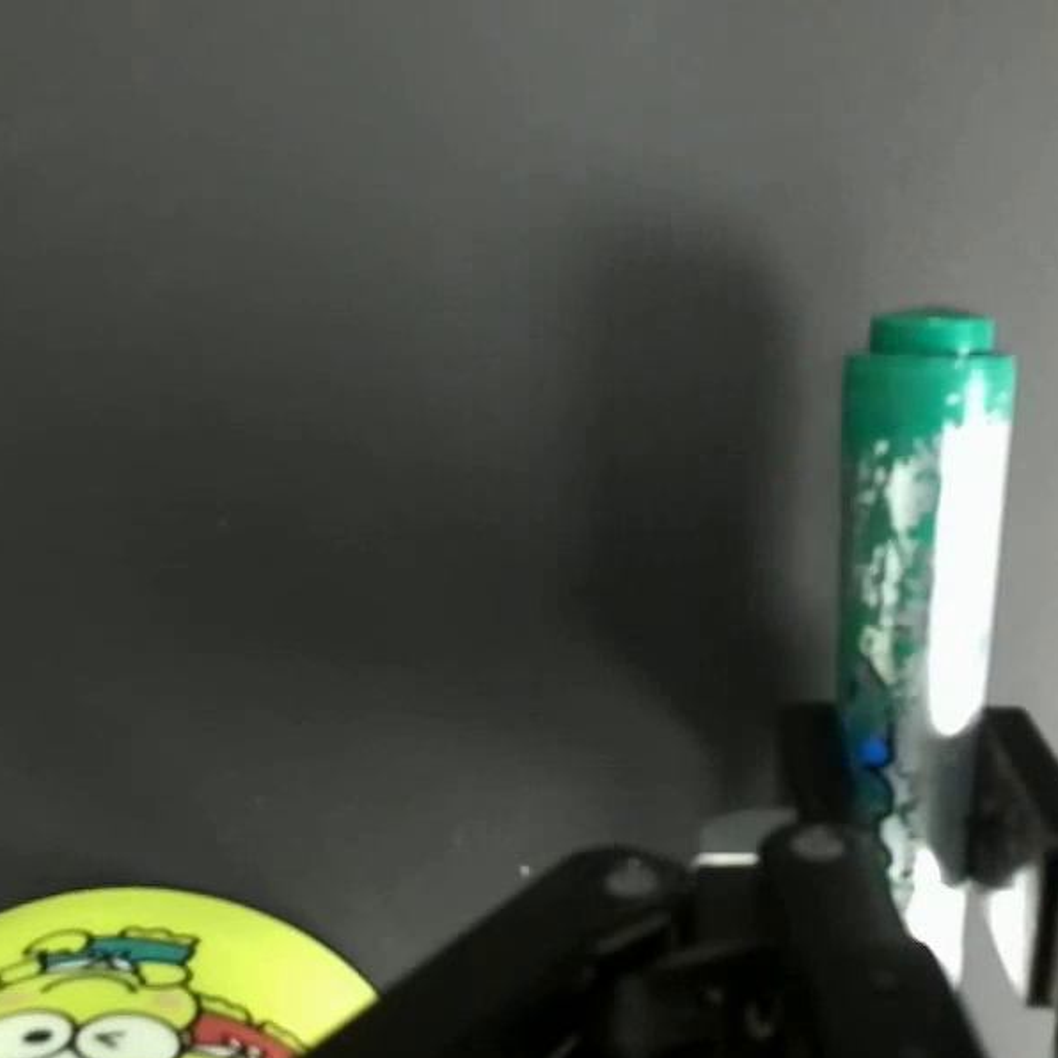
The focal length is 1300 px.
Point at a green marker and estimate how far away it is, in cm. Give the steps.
Position in the image: (927, 378)
Endpoints: (839, 620), (991, 633)
Span in the image = √((991 − 839)² + (633 − 620)²) = 153 px
Physical span ≈ 1.8 cm
Distance from the camera = focal length × physical span ÷ span in the image = 1300 × 1.8 ÷ 153 = 15.3 cm
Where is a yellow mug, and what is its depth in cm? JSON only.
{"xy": [91, 1023], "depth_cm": 14.5}
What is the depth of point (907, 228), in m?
0.170
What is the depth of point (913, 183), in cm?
16.9
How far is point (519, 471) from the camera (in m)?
0.172
